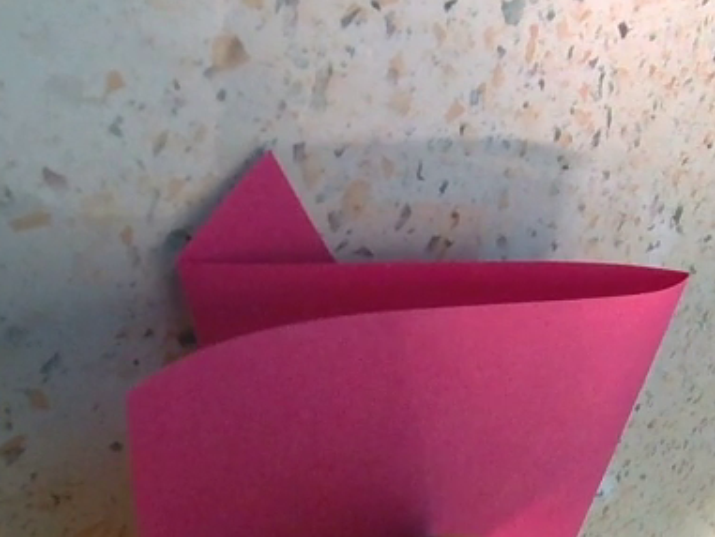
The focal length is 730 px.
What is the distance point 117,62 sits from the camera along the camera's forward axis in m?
0.06

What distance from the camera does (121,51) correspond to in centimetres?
6.4

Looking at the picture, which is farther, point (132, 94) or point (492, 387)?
point (492, 387)

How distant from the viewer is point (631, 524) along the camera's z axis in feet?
0.64

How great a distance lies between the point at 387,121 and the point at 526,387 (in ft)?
0.13

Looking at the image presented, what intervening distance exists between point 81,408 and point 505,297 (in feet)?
0.19

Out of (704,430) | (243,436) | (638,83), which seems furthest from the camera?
(704,430)

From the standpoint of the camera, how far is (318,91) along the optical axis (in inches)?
3.14

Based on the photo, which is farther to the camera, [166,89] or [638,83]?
[638,83]

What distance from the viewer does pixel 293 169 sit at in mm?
81

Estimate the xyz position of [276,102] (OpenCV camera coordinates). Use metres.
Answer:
(-0.008, -0.017, 0.077)

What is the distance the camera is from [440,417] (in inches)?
3.36

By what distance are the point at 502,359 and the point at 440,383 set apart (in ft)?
0.04

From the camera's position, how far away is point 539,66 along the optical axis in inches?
4.09

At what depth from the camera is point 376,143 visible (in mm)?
88

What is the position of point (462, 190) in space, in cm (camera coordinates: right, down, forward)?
(1.4, -1.1, 10.2)

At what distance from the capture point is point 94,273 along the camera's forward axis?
0.227 ft

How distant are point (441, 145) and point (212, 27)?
3.7 centimetres

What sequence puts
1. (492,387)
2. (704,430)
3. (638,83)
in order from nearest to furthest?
(492,387) < (638,83) < (704,430)

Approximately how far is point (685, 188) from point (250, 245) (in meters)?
0.10

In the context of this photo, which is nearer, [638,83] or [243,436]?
[243,436]

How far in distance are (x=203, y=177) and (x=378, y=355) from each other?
25 mm

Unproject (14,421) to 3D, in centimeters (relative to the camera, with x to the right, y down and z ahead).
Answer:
(-3.3, 1.5, 6.8)
